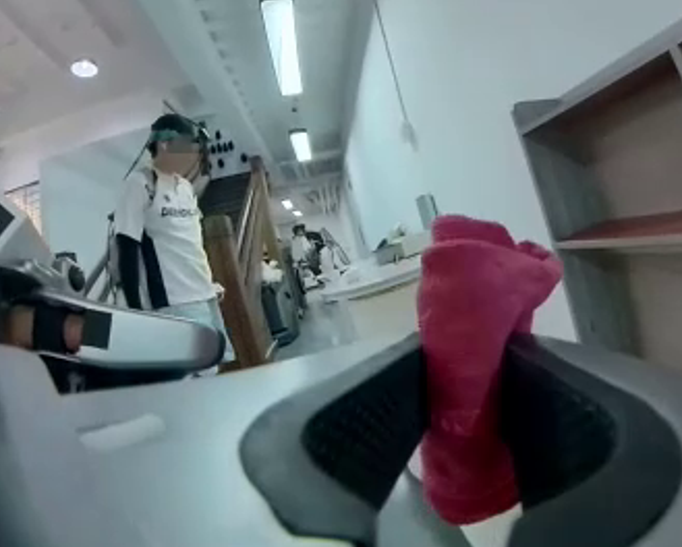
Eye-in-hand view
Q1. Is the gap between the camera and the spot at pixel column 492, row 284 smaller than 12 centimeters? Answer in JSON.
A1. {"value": true}

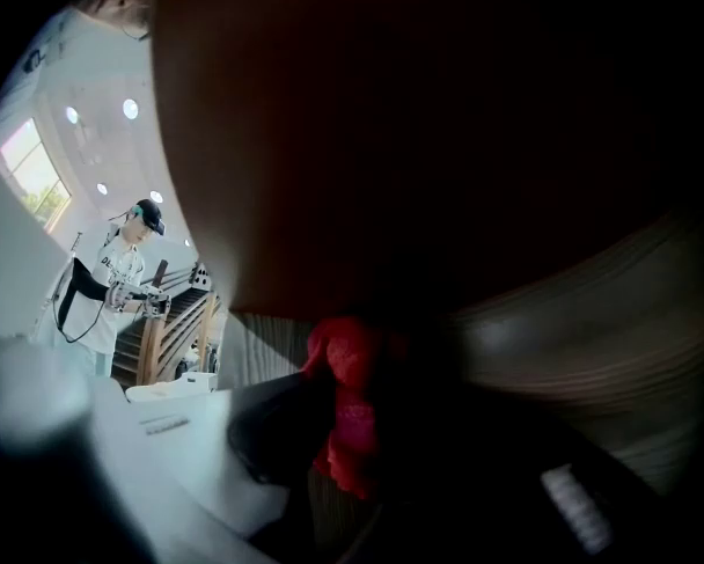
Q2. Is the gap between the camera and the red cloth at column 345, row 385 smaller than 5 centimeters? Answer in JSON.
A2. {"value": false}

